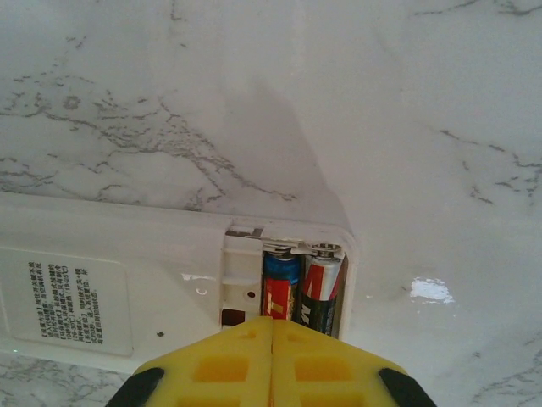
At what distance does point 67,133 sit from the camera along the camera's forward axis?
4.00 inches

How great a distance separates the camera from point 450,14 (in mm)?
77

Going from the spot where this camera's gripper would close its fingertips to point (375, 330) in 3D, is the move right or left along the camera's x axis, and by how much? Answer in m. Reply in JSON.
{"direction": "right", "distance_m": 0.032}

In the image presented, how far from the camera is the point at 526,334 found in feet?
0.310

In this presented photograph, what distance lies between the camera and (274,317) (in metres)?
0.092

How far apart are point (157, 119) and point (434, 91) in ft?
0.243

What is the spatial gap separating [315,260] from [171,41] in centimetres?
7.0

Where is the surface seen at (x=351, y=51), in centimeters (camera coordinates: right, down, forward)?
(2.0, -3.8, 8.2)

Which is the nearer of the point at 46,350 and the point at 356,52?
the point at 356,52

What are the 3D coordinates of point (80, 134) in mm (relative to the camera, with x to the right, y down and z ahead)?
(-58, -22, 101)

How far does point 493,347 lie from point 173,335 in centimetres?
9.3

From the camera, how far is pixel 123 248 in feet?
0.293

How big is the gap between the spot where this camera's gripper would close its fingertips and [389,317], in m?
0.036

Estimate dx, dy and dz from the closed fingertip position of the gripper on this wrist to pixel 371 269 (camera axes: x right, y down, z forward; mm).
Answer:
(29, -18, 4)

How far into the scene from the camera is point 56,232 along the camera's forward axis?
3.65 inches

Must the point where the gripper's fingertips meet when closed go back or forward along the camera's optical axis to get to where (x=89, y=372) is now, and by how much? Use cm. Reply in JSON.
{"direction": "forward", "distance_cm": 3.5}

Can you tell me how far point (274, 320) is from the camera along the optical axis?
87mm

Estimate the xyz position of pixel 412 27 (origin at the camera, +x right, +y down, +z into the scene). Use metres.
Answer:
(0.034, -0.042, 0.079)

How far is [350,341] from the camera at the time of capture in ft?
0.344

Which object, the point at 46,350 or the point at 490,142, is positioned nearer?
the point at 490,142

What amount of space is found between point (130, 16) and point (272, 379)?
9.5 centimetres

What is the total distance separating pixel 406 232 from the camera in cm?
9.2

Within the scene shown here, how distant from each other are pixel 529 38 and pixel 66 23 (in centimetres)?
11.8

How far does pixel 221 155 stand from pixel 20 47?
0.067 meters
